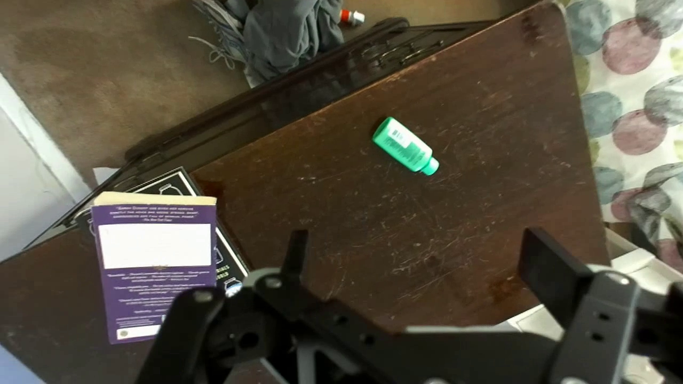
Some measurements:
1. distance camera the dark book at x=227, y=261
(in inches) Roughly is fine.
I'd say 22 inches.
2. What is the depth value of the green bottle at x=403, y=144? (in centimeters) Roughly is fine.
51 centimeters from the camera.
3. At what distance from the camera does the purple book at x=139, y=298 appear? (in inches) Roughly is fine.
21 inches, roughly.
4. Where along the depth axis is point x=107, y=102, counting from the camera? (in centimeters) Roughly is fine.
The camera is 125 centimeters from point x=107, y=102.
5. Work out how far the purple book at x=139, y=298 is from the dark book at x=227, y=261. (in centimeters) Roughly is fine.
Close to 12 centimeters.
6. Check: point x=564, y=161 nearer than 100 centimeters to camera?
Yes
